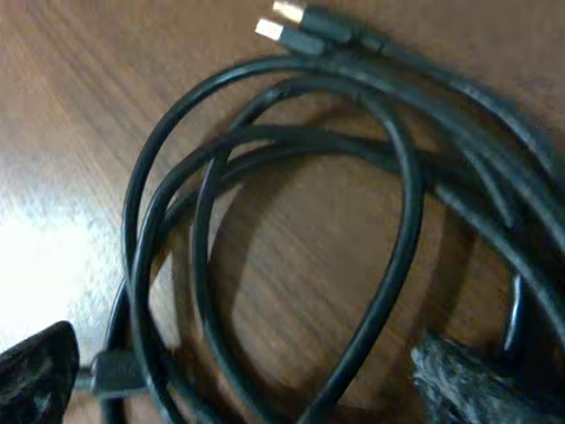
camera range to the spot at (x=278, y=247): 12.9 centimetres
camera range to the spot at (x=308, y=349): 11.8 centimetres
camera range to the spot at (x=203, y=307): 12.8 centimetres
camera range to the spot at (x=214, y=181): 13.5 centimetres
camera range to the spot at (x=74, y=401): 13.7 centimetres
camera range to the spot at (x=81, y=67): 18.0 centimetres
